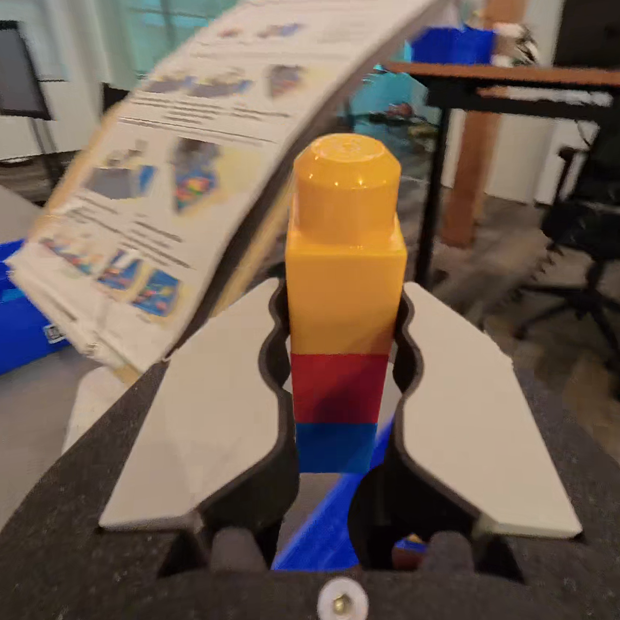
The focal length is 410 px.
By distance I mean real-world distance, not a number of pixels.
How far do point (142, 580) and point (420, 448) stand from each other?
0.05 m

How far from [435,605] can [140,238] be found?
0.38 meters

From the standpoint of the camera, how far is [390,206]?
9.8 cm

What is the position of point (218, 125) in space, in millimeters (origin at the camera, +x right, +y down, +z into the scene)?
(-79, -163, 377)

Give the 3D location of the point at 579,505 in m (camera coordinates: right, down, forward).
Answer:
(0.043, 0.031, 0.061)

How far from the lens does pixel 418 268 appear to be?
213.1 centimetres

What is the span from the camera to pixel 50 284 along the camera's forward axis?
40.1cm

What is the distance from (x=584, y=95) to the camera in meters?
1.65

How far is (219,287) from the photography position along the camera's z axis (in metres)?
0.30

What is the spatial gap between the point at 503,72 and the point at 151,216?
130.2 cm

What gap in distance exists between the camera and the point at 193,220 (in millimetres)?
346

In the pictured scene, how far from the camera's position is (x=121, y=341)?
32.5 cm

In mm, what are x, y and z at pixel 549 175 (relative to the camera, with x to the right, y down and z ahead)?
(2035, -1125, 3363)

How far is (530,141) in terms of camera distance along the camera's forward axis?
3418mm

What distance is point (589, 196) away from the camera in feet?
6.01
